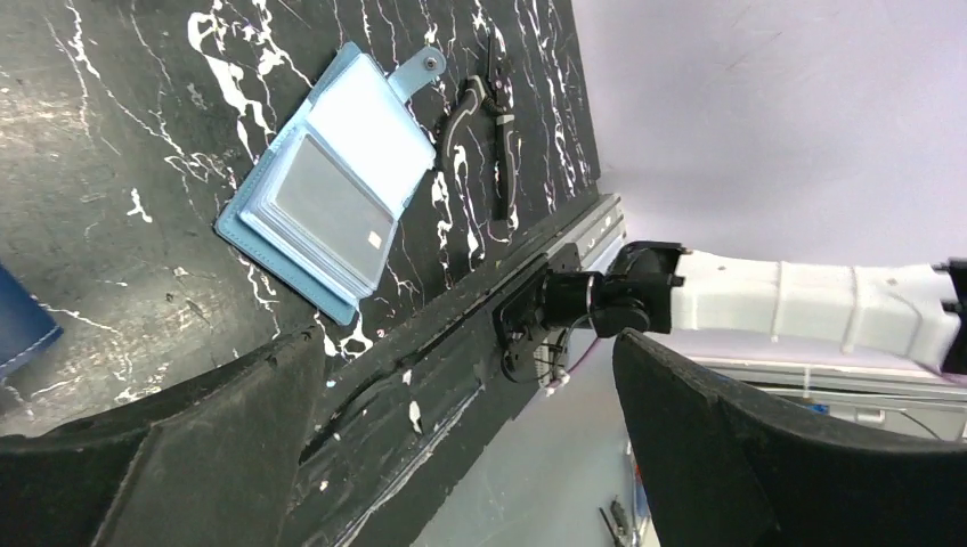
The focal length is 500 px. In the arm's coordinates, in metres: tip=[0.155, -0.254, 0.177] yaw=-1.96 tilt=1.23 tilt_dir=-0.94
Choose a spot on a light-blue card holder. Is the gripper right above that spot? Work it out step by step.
Light-blue card holder: at (333, 296)
Going straight down, the gripper lands at: (190, 323)
Offset right in the image: about 0.083 m
Offset up in the image: about 0.014 m
Image right, in the arm's axes = (cos(yaw), sin(yaw)) = (cos(-1.96), sin(-1.96)) = (-0.379, -0.925)
Image up, in the arm's axes = (-sin(yaw), cos(yaw)) = (0.925, -0.379)
Move = offset right * image right + offset up * image up = 0.083 * (-0.379, -0.925) + 0.014 * (0.925, -0.379) = (-0.019, -0.082) m
New position = tip + move = (0.155, -0.254) + (-0.019, -0.082) = (0.136, -0.336) m
Length of the move = sqrt((-0.019)^2 + (-0.082)^2) = 0.084 m
Lined up (within 0.02 m)? 0.084 >= 0.02, so no
